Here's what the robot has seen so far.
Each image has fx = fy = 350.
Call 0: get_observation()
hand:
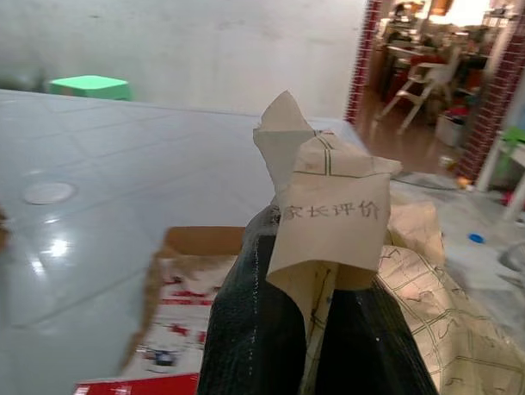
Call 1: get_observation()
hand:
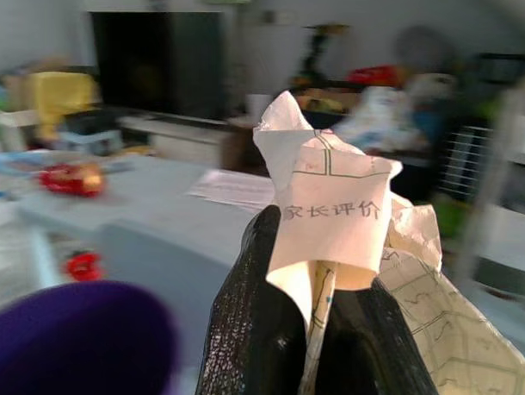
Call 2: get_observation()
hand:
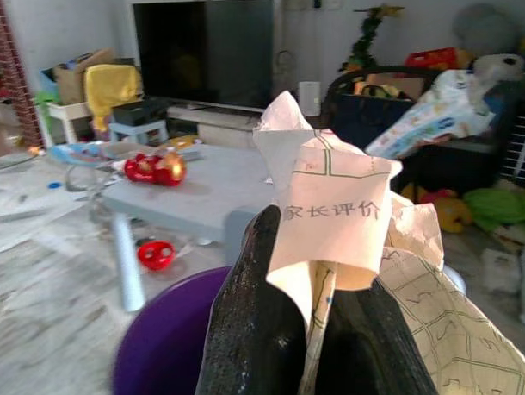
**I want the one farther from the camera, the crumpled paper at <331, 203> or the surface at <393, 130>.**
the surface at <393, 130>

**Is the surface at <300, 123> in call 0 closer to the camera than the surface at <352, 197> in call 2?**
nope

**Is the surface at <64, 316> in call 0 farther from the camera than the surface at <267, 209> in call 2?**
yep

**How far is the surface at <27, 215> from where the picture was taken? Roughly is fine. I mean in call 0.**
314 millimetres

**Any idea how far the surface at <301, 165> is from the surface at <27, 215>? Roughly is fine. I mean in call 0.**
328 millimetres

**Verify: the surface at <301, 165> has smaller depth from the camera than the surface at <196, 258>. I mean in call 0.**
yep

